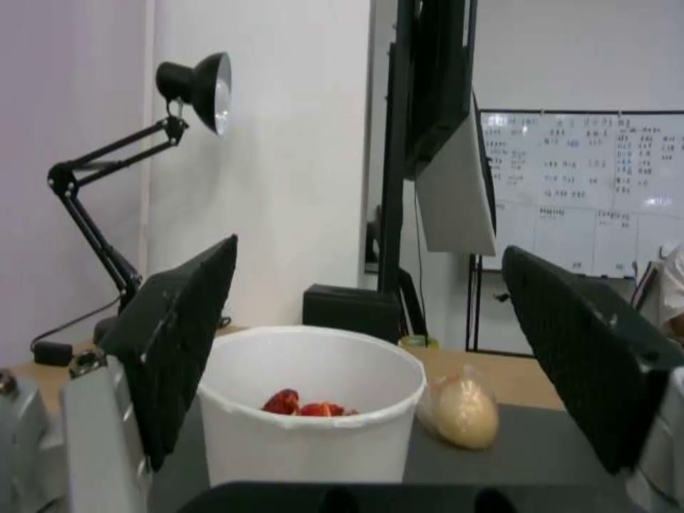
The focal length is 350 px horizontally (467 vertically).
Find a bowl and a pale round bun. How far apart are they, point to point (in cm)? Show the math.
Bowl: pixel (362, 372), depth: about 43.0 cm
Pale round bun: pixel (467, 414), depth: about 42.1 cm
Gap in the image plane: about 13.3 cm
Depth gap = 43.0 - 42.1 = 0.9 cm
Total distance = sqrt(gap in the image plane^2 + depth gap^2) = sqrt(13.3^2 + 0.9^2) = 13.3 cm
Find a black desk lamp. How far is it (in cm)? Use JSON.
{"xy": [200, 86], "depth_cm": 66.7}
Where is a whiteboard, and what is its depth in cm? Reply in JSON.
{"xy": [590, 184], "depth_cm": 267.0}
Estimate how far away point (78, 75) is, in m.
0.853
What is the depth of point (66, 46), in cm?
84.9
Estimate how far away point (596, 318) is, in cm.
8.4
